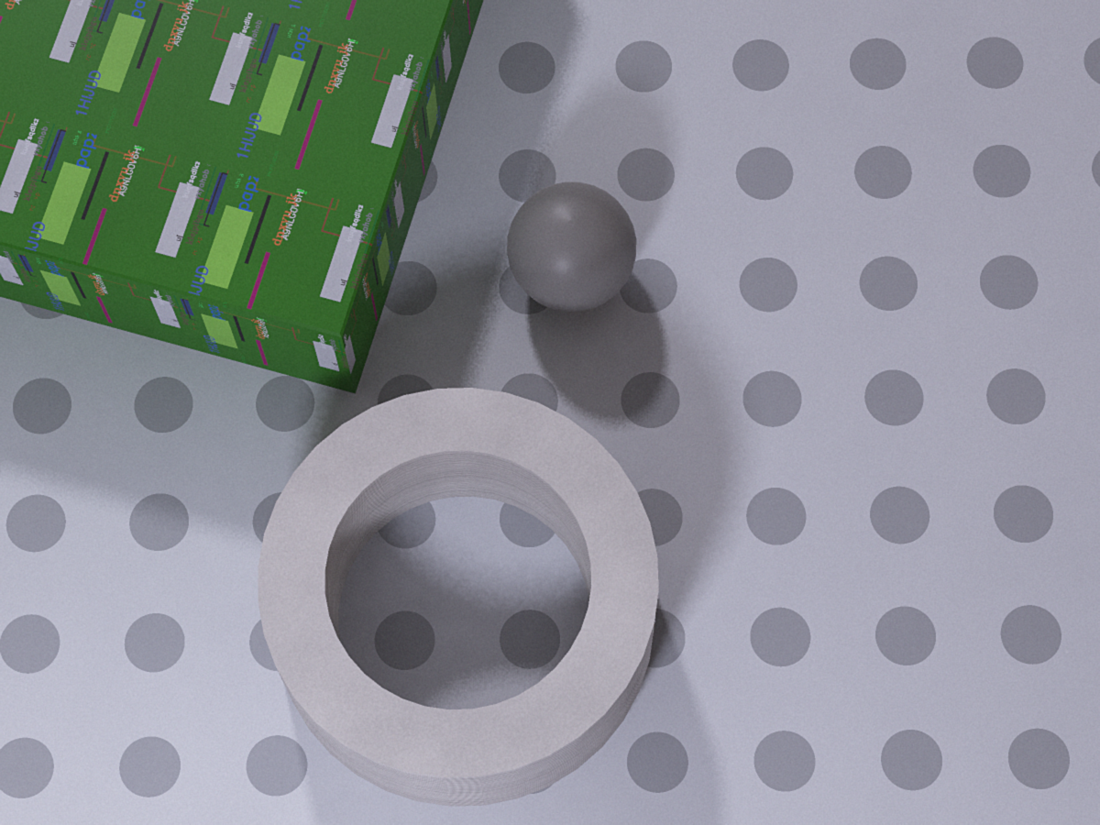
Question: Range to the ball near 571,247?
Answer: Approximately 815 millimeters.

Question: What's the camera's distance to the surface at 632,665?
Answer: About 766 millimeters.

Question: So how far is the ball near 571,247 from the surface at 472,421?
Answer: 65 millimeters

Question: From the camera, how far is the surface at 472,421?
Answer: It's about 789 millimeters away.

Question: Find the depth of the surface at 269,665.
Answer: 816 millimeters from the camera.

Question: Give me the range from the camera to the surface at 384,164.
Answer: Its depth is about 807 millimeters.

